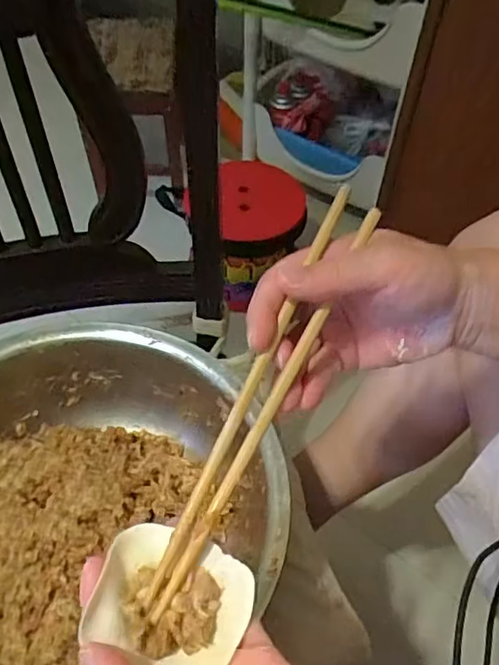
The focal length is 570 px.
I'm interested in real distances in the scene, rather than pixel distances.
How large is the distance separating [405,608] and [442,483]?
216 millimetres

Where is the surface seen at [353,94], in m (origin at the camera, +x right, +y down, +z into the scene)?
(0.235, -0.532, 1.339)

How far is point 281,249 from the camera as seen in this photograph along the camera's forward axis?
46.32 inches

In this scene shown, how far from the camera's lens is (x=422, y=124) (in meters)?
1.08

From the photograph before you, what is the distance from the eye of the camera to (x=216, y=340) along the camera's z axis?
0.68m

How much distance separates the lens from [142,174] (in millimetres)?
571

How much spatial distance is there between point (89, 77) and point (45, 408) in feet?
1.00

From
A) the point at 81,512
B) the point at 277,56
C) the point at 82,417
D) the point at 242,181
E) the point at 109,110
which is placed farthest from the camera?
the point at 277,56

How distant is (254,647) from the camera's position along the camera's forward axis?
0.808ft

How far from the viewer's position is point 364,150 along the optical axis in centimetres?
137.6

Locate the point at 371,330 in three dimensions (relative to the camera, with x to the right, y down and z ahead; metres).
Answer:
(0.070, 0.000, 0.329)

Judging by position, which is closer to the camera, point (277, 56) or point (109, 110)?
point (109, 110)

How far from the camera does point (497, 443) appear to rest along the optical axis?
46.1cm

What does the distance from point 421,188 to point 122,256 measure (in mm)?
829

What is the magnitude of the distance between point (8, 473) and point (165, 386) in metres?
0.17

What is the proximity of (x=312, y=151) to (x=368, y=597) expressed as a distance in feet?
3.24

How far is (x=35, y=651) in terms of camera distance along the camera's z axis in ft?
1.41

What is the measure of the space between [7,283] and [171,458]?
0.26m

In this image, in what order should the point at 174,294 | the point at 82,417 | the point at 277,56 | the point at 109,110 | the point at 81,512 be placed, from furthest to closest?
the point at 277,56
the point at 174,294
the point at 82,417
the point at 109,110
the point at 81,512

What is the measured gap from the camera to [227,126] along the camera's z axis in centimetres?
162.2

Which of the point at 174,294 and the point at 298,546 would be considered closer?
the point at 298,546

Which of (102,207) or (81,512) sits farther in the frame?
(102,207)

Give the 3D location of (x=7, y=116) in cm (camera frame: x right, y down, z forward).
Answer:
(-21.1, -18.6, 51.6)
